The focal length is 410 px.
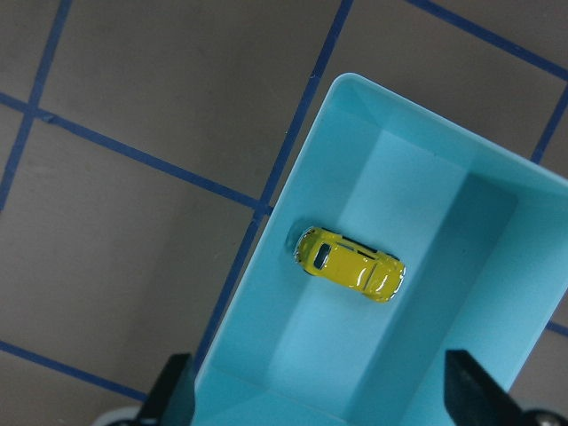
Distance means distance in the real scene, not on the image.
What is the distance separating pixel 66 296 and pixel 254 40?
319 mm

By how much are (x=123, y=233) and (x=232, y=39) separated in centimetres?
21.7

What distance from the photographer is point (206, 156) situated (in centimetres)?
40.4

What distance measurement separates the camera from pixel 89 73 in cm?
38.9

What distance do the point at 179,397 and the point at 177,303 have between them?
311 millimetres

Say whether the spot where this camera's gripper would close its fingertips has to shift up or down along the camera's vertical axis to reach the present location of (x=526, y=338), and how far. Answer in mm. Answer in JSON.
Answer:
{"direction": "down", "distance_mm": 48}

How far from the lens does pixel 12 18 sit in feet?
1.242

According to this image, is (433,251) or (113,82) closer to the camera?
(113,82)

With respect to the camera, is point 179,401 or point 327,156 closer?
point 179,401

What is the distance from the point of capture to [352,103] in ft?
1.204

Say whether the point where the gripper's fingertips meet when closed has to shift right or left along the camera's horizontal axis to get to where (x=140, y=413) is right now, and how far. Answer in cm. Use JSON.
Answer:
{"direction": "left", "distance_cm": 5.1}

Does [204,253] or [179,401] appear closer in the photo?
[179,401]

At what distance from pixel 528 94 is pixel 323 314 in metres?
0.299

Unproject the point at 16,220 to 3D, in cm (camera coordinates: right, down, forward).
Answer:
(-26.8, 0.7, 41.0)

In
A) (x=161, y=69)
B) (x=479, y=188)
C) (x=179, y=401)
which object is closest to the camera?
(x=179, y=401)

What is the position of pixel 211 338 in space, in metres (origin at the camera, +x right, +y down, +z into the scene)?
(-0.078, 0.131, 0.432)

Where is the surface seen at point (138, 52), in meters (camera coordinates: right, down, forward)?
(-0.138, -0.150, 0.387)

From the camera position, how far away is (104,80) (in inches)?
15.35

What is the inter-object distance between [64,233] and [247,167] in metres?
0.195

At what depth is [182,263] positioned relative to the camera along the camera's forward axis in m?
0.420

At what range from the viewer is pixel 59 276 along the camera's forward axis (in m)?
0.420

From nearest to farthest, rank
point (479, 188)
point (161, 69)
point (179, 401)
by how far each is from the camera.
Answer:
point (179, 401)
point (161, 69)
point (479, 188)

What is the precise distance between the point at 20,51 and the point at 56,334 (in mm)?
281

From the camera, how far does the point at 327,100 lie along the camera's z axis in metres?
0.304

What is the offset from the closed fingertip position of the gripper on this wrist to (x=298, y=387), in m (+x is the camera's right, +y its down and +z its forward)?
(0.002, 0.129, 0.282)

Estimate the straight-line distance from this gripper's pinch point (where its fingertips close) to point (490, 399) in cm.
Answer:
6.5

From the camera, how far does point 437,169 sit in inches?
16.17
